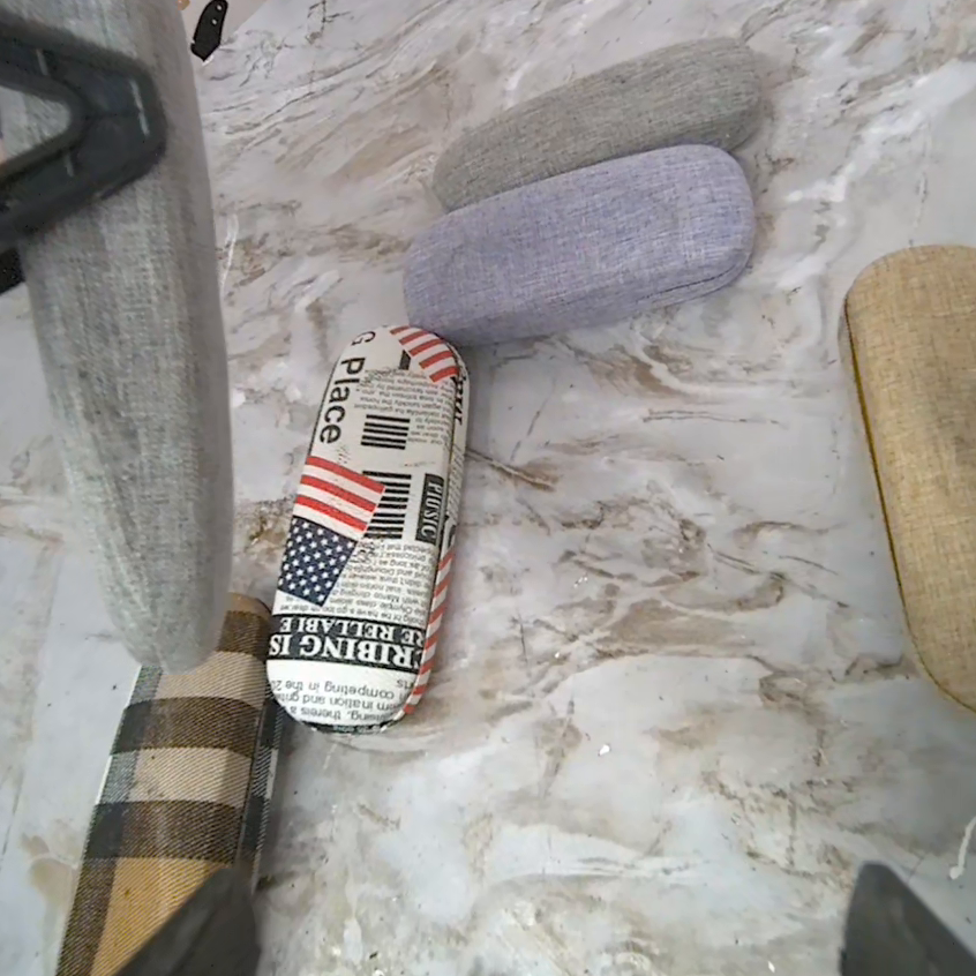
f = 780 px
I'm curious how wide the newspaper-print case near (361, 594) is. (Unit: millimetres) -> 65 mm
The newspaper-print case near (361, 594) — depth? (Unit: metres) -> 0.287 m
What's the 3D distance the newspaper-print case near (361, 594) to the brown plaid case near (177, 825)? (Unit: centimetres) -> 9.1 cm
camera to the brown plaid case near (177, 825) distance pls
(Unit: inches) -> 10.1 in
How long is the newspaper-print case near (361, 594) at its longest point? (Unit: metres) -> 0.156 m
